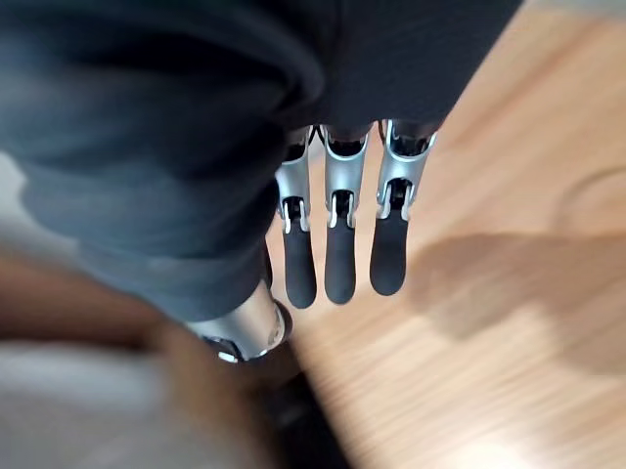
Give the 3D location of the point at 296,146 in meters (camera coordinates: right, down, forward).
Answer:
(-0.001, -0.039, 0.117)

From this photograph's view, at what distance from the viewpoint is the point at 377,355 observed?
0.343m

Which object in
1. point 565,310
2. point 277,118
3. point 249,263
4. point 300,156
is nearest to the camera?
point 277,118

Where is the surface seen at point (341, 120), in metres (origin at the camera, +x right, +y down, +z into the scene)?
(0.011, -0.032, 0.076)

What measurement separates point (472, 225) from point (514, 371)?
136 mm

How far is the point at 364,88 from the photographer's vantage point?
0.067m

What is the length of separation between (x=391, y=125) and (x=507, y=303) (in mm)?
251

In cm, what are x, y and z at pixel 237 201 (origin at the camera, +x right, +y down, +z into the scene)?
(-1.4, -1.1, 6.9)

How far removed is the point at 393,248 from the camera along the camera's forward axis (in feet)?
0.461

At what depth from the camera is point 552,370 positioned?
0.841 feet

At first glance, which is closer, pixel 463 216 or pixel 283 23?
pixel 283 23

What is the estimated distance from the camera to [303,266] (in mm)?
157

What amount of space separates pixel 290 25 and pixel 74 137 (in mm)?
39

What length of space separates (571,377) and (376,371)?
168mm

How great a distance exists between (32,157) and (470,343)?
0.336 metres

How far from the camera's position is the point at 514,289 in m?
0.279

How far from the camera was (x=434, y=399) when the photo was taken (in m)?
0.308

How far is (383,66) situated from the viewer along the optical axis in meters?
0.063

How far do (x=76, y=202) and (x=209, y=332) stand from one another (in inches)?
3.23

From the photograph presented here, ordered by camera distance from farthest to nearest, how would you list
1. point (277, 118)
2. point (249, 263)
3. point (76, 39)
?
point (249, 263), point (277, 118), point (76, 39)

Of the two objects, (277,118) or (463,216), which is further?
(463,216)

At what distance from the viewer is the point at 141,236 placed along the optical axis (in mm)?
69

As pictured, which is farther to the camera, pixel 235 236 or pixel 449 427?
pixel 449 427
